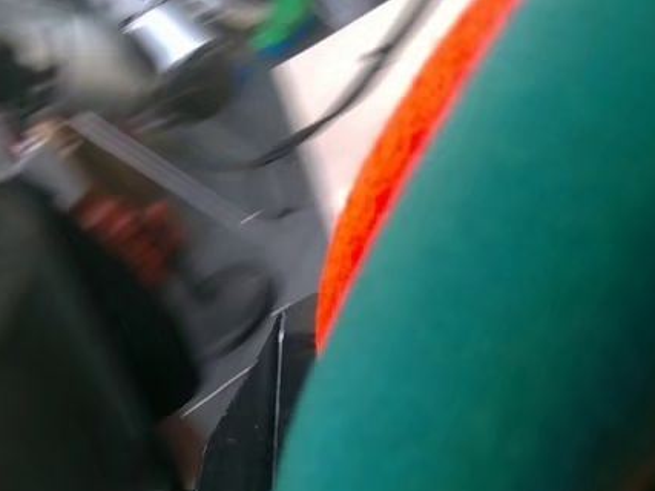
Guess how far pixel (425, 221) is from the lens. About 6.3 cm
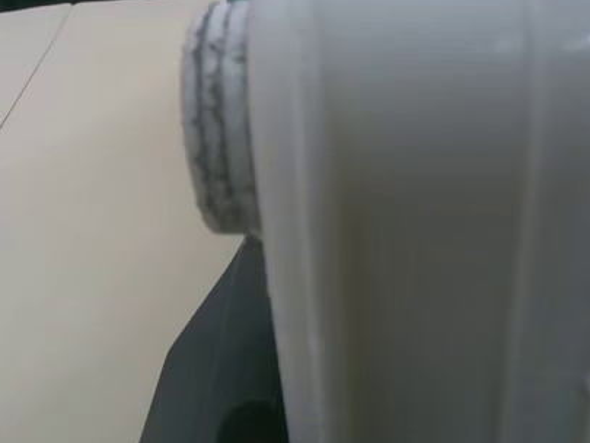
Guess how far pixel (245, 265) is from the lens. About 7.3 cm
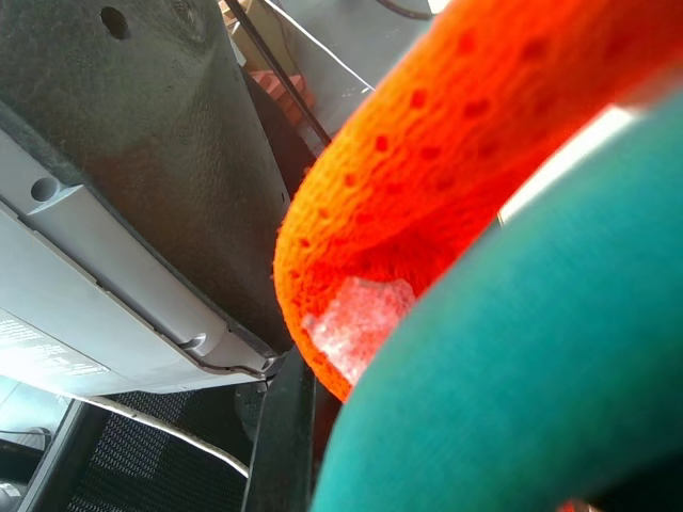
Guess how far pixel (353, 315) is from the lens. About 6.6 cm
